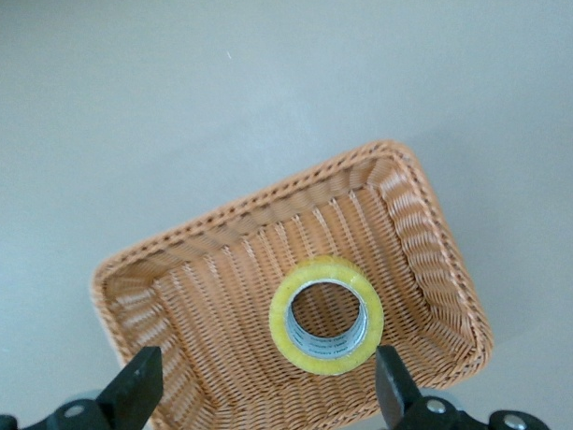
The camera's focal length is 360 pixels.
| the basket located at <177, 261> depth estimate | 40 cm |
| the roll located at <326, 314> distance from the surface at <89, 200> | 30 cm |
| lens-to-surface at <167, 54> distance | 40 cm |
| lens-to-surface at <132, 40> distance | 41 cm |
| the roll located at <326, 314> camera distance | 40 cm |
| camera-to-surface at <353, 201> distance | 39 cm |
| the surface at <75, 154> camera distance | 42 cm |
